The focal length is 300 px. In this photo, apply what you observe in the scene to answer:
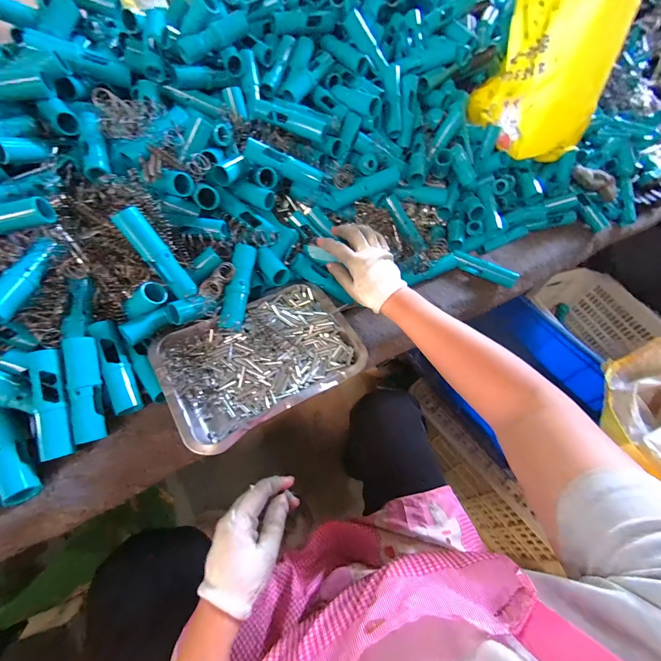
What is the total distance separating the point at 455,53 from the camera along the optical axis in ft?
1.941

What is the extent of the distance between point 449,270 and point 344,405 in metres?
0.675

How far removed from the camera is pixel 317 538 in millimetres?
530

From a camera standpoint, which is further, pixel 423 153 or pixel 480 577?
pixel 423 153

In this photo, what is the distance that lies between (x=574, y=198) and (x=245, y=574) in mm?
883

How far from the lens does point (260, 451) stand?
1.025 meters

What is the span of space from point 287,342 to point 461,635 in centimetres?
32.3

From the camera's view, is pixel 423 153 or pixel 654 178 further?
pixel 654 178

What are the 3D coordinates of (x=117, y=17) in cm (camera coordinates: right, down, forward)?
(-35.9, -52.8, 51.7)

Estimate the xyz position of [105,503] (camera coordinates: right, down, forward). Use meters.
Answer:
(-0.259, 0.200, 0.349)

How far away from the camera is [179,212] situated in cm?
43.8

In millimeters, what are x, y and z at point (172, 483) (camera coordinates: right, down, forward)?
(-436, 423, 838)

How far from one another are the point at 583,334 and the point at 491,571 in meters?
1.304

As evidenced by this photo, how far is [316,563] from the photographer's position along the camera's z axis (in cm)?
51.3

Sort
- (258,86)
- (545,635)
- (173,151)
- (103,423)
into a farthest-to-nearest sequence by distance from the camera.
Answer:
(258,86) > (173,151) > (103,423) > (545,635)

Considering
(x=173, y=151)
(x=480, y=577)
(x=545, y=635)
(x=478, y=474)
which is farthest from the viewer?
(x=478, y=474)

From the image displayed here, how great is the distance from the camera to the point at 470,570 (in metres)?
0.267

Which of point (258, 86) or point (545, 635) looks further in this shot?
point (258, 86)

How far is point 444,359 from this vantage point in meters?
0.387

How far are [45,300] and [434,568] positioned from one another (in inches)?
20.60

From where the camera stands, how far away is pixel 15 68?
0.429 m

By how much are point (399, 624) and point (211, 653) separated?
0.607 feet

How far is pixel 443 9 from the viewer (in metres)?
0.616
